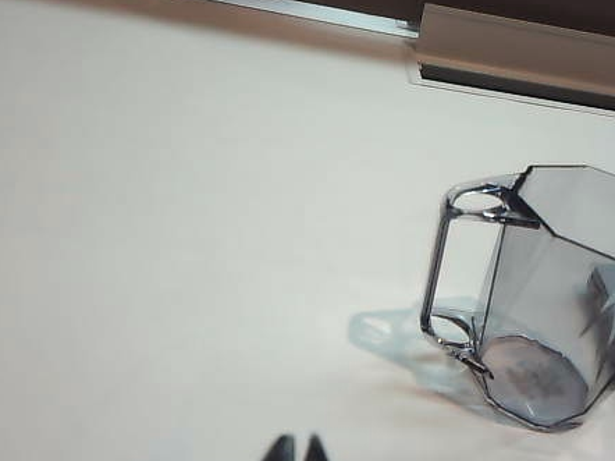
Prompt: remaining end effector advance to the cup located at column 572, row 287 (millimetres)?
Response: 147 millimetres

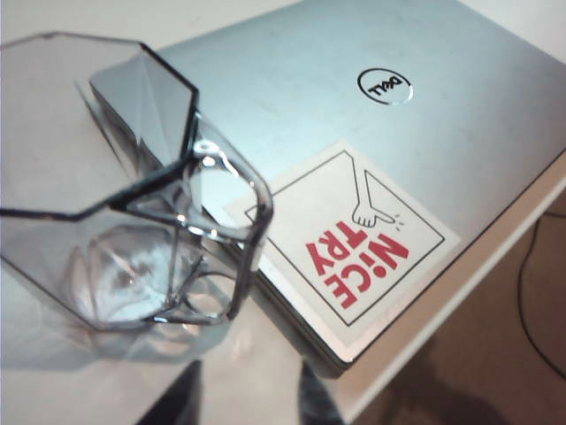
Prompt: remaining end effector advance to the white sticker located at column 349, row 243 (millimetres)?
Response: 108 millimetres

